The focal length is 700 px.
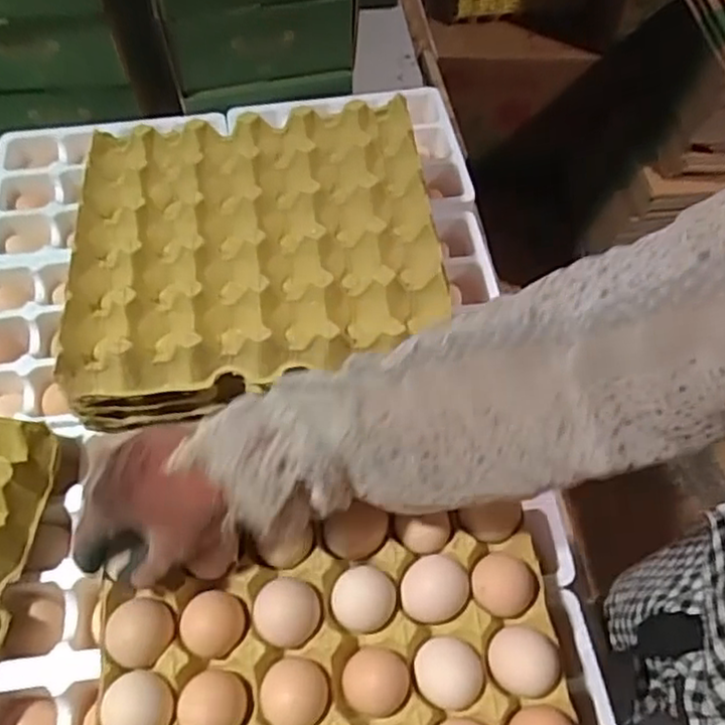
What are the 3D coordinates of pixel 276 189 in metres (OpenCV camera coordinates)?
(-0.078, -0.156, 0.633)

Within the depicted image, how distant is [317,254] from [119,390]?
189mm

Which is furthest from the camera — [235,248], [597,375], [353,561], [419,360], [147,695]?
[235,248]

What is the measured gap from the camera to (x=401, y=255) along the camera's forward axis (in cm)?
58.2

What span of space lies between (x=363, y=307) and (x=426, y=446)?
20.1cm

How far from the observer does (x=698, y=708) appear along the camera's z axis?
1.229 feet

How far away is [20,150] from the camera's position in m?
0.773

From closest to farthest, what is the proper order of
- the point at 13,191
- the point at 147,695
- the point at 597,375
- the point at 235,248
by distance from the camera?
the point at 597,375 < the point at 147,695 < the point at 235,248 < the point at 13,191

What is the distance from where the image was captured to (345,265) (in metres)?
0.584

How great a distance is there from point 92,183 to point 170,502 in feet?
1.162

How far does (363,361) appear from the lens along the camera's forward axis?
40.1 cm

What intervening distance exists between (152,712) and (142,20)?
24.47 inches

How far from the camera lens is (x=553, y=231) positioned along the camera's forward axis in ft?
5.414

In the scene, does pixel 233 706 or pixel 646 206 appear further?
pixel 646 206

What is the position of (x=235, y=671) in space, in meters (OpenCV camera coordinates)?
(-0.081, 0.197, 0.447)

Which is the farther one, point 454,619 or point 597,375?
point 454,619

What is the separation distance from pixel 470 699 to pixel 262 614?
0.140m

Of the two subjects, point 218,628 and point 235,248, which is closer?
point 218,628

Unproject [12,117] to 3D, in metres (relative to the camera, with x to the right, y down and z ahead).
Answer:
(-0.410, -0.287, 0.822)

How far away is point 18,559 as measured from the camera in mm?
492

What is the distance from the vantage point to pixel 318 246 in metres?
0.569

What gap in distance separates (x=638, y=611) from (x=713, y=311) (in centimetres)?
29.5

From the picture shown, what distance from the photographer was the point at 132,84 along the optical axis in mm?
789
